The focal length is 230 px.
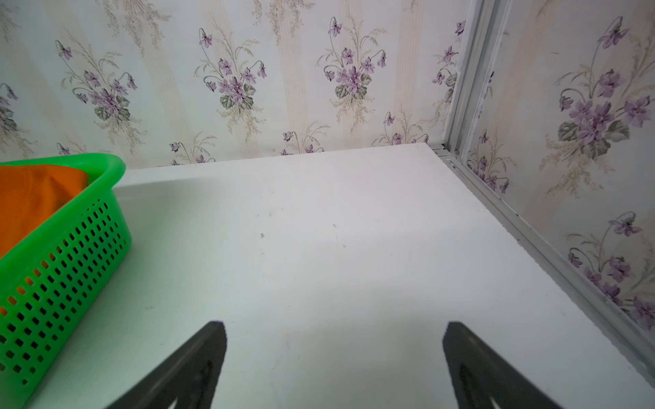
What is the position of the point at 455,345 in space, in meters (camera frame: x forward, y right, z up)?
(0.089, 0.048, -0.051)

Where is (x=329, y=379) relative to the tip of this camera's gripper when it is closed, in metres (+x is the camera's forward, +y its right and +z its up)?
(0.072, -0.001, -0.069)

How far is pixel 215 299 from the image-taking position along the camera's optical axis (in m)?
0.22

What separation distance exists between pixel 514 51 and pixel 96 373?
0.62 metres

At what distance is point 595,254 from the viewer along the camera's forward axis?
10.66 inches

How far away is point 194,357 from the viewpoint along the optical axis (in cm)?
7.7

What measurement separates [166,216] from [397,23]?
1.540 feet

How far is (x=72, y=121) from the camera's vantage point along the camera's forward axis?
434 millimetres

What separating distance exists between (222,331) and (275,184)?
29.6cm

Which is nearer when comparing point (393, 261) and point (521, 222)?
point (393, 261)

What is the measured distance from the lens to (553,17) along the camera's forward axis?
30.0 centimetres

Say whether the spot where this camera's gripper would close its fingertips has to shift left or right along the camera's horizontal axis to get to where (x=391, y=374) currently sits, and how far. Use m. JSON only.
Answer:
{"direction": "right", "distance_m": 0.044}

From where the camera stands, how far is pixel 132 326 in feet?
0.69

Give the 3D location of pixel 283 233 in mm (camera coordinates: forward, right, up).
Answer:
(287, -58, -35)

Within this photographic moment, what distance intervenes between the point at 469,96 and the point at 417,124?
0.10 metres

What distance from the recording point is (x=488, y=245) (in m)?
0.25

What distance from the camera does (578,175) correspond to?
285 millimetres

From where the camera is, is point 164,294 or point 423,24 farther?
point 423,24

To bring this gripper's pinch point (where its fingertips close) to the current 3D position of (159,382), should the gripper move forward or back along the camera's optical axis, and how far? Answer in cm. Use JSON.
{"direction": "back", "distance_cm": 2.9}

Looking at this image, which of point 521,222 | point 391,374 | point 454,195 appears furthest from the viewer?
point 521,222

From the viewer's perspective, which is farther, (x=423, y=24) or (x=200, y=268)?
(x=423, y=24)

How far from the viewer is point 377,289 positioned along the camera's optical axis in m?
0.22

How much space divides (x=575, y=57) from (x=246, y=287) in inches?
18.02

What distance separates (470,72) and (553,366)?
0.43 metres

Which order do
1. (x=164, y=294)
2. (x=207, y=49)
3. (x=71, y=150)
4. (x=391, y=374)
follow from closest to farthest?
(x=391, y=374), (x=164, y=294), (x=207, y=49), (x=71, y=150)

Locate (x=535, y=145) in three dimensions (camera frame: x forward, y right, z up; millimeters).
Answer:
(338, 303, 80)

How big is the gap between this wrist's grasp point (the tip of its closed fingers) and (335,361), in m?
0.10
